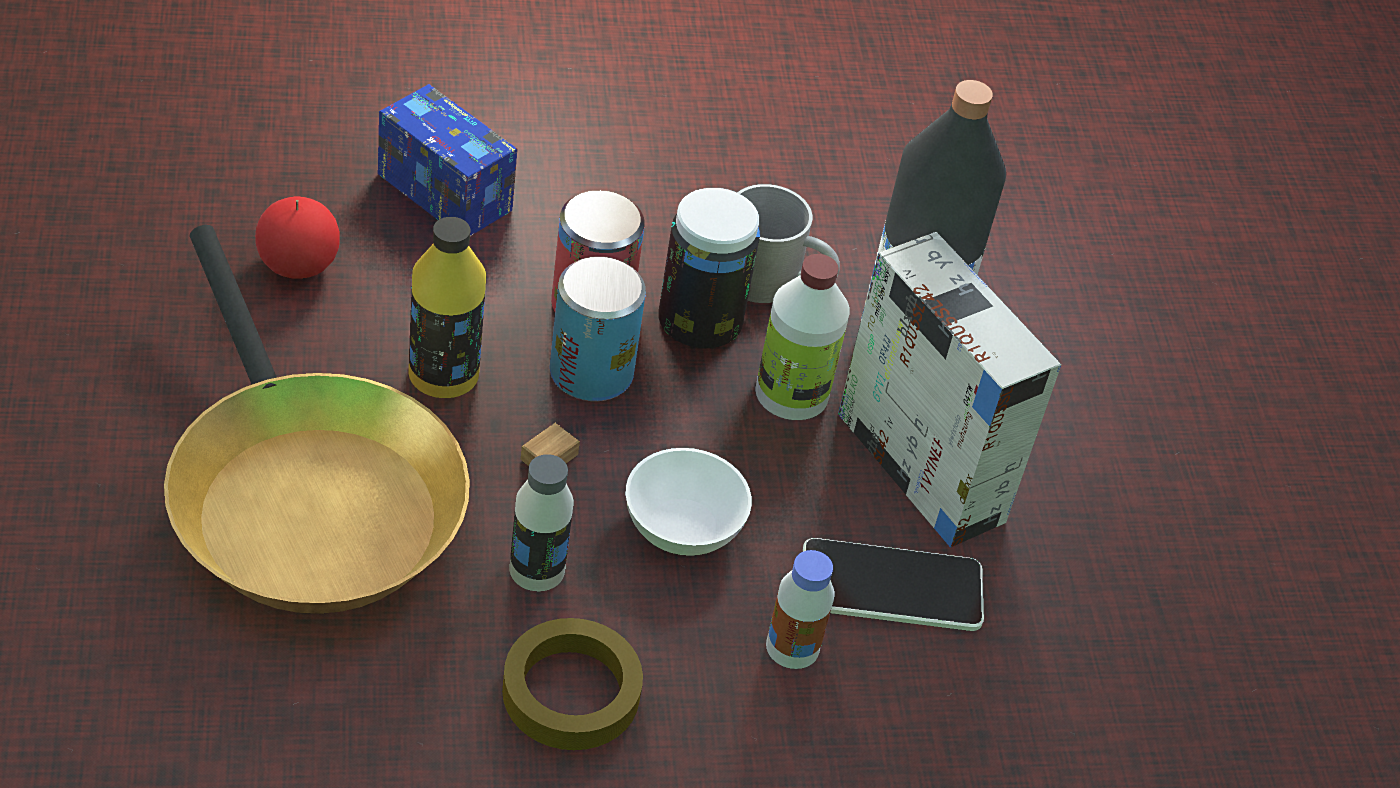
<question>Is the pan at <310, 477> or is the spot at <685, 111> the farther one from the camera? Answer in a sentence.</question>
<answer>Comparing how far the pan at <310, 477> and the spot at <685, 111> are from the camera, the farther is the spot at <685, 111>.</answer>
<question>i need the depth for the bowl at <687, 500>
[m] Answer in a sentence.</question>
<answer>The distance between the lens and the bowl at <687, 500> is 1.86 m.</answer>
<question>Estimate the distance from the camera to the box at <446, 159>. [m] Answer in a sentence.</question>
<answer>The distance from the camera to the box at <446, 159> is 2.00 m.</answer>
